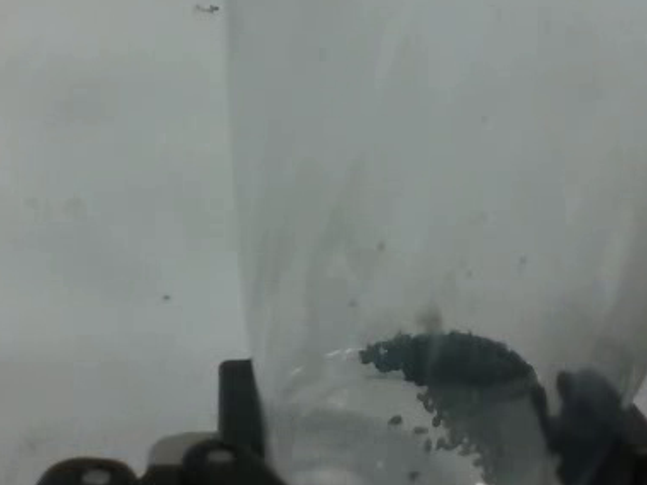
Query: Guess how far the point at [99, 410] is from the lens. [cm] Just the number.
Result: 24.1
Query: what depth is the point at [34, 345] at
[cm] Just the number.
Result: 25.0
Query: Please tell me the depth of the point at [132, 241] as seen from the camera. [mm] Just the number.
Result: 271
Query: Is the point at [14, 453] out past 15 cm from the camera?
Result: yep
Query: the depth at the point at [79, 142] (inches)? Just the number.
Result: 11.5
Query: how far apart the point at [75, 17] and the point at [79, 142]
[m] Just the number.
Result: 0.054
